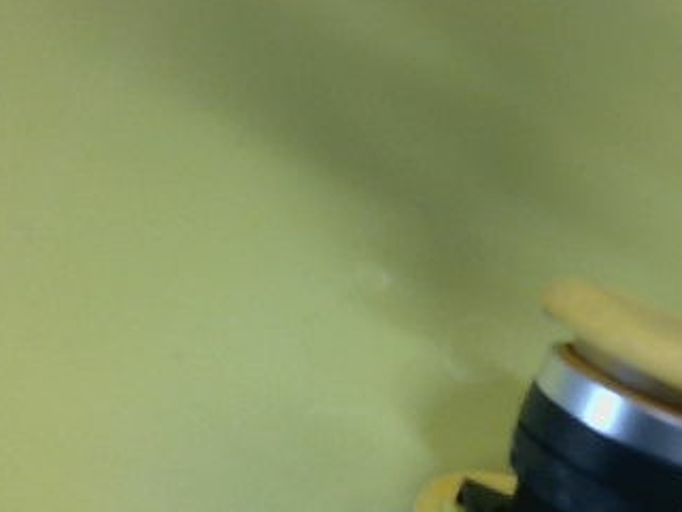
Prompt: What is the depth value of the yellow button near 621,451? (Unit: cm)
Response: 13.4 centimeters

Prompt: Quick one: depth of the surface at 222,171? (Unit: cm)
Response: 22.4 centimeters

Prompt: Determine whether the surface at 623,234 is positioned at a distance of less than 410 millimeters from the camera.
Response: yes

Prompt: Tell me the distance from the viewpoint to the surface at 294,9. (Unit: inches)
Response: 8.7 inches

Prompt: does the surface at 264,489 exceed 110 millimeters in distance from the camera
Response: yes

